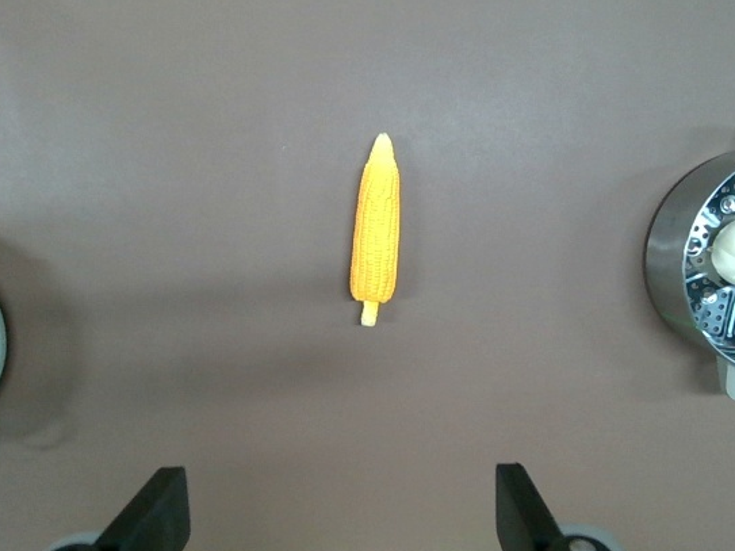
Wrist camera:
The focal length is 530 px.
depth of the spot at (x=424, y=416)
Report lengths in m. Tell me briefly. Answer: The spot at (x=424, y=416) lies at roughly 0.631 m from the camera.
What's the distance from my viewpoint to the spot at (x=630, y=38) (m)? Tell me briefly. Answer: The camera sees the spot at (x=630, y=38) at a depth of 0.555 m.
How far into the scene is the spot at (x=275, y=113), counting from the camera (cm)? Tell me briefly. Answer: In this image, the depth of the spot at (x=275, y=113) is roughly 58.0 cm.
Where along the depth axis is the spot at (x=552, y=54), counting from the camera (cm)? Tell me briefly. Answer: In this image, the depth of the spot at (x=552, y=54) is roughly 56.0 cm.
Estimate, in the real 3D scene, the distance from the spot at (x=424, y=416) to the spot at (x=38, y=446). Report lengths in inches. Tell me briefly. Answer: Taking depth into account, the spot at (x=424, y=416) and the spot at (x=38, y=446) are 19.0 in apart.
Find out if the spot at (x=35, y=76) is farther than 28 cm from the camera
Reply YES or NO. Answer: YES
